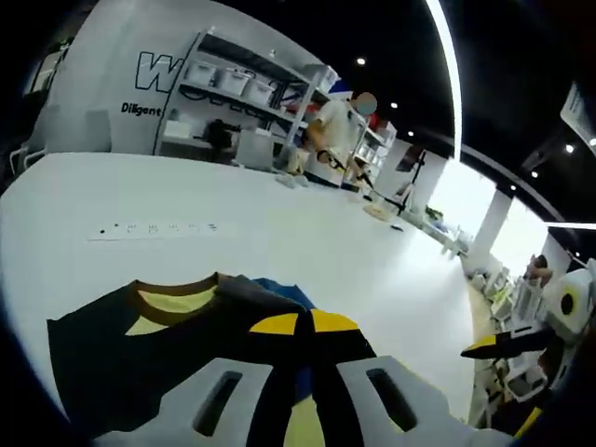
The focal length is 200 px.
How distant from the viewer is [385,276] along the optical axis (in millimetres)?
461

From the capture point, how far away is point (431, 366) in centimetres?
20.7

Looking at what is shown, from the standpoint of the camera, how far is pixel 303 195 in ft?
2.969

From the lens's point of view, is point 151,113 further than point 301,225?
Yes

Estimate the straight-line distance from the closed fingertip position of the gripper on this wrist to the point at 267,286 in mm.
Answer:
157

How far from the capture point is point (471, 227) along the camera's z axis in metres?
3.660

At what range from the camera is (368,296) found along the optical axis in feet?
1.156

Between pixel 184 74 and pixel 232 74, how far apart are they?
0.484 m

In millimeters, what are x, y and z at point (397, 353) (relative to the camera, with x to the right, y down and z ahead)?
(144, 199, 229)

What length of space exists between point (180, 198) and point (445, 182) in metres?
5.723

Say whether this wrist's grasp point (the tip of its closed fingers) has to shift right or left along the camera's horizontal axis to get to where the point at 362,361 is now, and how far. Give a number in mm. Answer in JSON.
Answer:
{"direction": "right", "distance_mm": 24}

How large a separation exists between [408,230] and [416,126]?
14.258 ft

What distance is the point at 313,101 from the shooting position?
2809 mm

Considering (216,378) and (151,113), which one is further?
(151,113)

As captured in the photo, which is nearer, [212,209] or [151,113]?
[212,209]

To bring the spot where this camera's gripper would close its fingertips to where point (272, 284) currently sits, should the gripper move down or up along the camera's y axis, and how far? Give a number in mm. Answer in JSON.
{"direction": "down", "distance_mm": 39}

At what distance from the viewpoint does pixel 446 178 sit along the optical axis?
13.801 ft

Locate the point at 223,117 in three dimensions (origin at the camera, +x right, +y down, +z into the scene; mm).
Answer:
(-1032, -1381, 2176)

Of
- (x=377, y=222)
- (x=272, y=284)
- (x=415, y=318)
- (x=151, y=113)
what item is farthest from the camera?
(x=151, y=113)

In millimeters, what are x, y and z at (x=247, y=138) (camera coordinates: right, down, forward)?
(-590, -903, 1905)

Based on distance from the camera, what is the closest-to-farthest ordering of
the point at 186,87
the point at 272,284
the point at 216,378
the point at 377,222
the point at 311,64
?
1. the point at 216,378
2. the point at 272,284
3. the point at 377,222
4. the point at 186,87
5. the point at 311,64

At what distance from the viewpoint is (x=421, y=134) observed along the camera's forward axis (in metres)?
4.179

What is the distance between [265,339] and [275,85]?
10.268 ft

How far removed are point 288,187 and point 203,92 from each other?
5.610 ft

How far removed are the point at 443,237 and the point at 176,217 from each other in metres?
3.119

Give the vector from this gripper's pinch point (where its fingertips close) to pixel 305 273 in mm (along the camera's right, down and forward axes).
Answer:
(8, 41, 229)

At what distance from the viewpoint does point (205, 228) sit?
0.351m
